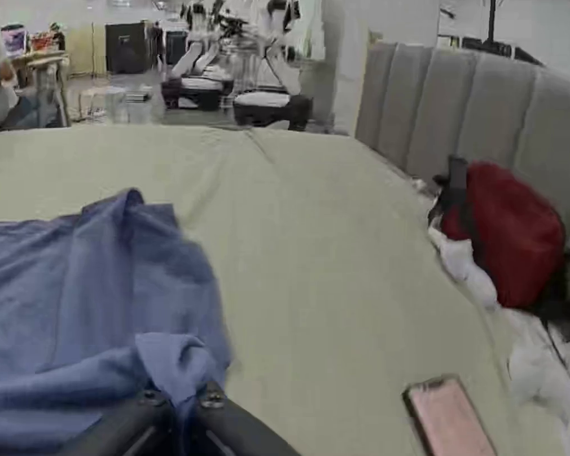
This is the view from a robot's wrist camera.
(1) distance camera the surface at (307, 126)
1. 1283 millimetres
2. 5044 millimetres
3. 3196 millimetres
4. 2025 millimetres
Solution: 3.
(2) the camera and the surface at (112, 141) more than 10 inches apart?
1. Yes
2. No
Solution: 1.
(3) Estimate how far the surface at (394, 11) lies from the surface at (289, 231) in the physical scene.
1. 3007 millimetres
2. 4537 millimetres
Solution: 1.
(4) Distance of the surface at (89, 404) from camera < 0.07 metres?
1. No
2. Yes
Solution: 1.
